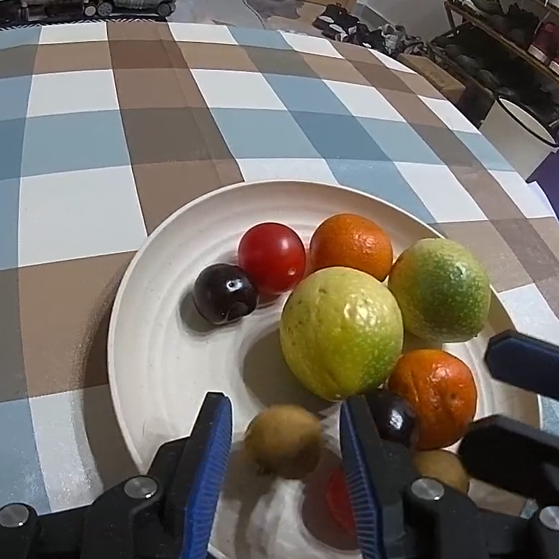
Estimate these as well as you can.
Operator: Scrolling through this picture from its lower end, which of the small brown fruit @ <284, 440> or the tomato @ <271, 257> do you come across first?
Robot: The small brown fruit.
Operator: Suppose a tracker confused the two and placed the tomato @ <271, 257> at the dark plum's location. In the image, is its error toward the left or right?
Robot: Right.
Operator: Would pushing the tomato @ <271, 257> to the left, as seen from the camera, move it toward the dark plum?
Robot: No.
